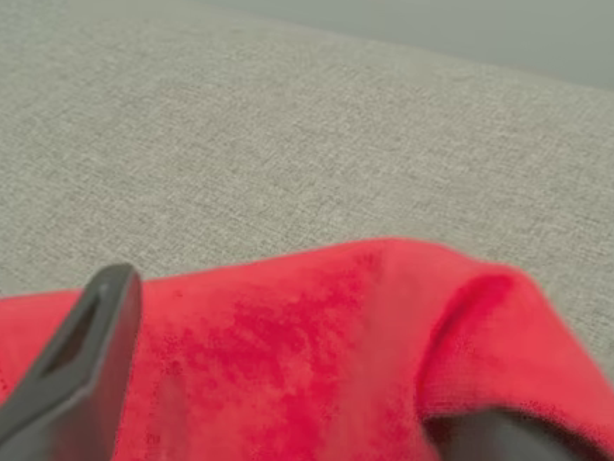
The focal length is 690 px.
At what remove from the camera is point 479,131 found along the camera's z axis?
0.935 feet

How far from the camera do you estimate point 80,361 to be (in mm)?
86

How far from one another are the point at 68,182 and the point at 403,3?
1.524 feet

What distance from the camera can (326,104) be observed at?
306 mm

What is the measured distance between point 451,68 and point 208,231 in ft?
0.524

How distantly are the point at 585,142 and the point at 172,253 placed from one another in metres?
0.164

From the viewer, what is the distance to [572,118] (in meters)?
0.293

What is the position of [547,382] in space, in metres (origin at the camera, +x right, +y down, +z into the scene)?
(0.027, 0.017, 0.080)

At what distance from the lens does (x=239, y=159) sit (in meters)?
0.278

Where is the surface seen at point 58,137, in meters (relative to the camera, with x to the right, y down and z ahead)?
(-0.112, -0.042, 0.303)

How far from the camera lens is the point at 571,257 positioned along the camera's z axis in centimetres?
22.7

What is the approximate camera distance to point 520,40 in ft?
2.035

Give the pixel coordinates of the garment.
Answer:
(263, 456)

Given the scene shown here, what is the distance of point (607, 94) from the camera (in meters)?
0.322
